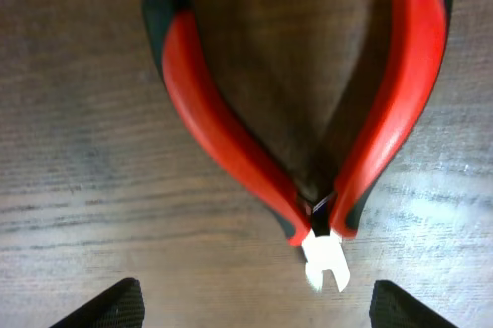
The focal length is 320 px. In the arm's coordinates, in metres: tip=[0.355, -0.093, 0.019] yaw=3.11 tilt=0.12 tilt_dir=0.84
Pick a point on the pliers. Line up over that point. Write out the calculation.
Pliers: at (316, 224)
Where the gripper would land: (261, 234)
Gap right in the image ≈ 0.019 m
Gap up in the image ≈ 0.014 m
Image right, in the arm's axes = (cos(yaw), sin(yaw)) = (cos(3.11), sin(3.11)) = (-1.000, 0.032)
Image up, in the arm's axes = (-sin(yaw), cos(yaw)) = (-0.032, -1.000)
Move = gap right × image right + gap up × image up = 0.019 × (-1.000, 0.032) + 0.014 × (-0.032, -1.000) = (-0.019, -0.013) m
Target = tip + move = (0.355, -0.093) + (-0.019, -0.013) = (0.336, -0.106) m
Distance to move = √((-0.019)² + (-0.013)²) = 0.023 m
Lined up to begin with (within 0.02 m)? 0.023 ≥ 0.02, so no
